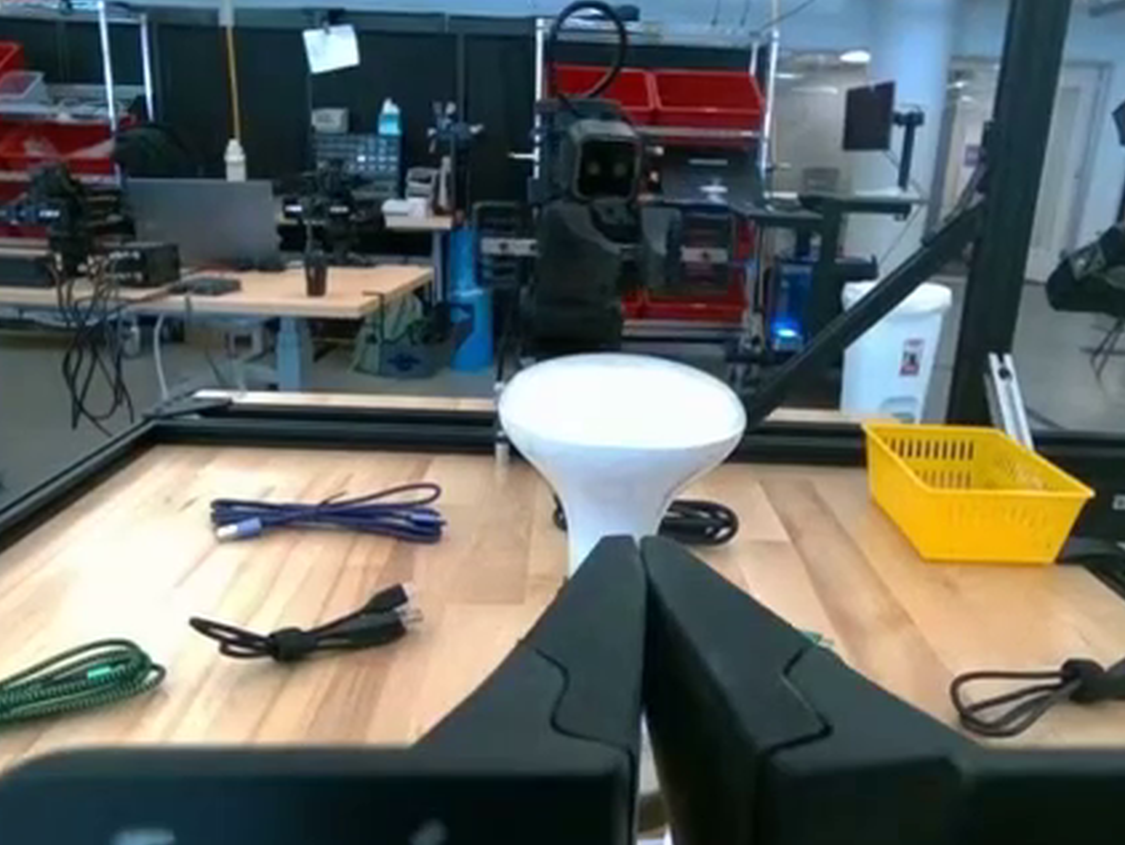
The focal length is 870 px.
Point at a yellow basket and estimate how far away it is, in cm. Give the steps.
Location: (979, 502)
Endpoints: (873, 491), (1086, 498)
Apparent size = √((1086 − 873)² + (498 − 491)²) = 213 px
Real size ≈ 14.7 cm
Distance from the camera = focal length × real size ÷ apparent size = 870 × 14.7 ÷ 213 = 60.0 cm
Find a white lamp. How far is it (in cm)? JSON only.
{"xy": [625, 422], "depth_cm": 30.8}
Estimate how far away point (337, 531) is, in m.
0.60
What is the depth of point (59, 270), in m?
2.03
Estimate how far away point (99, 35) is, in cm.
433.7
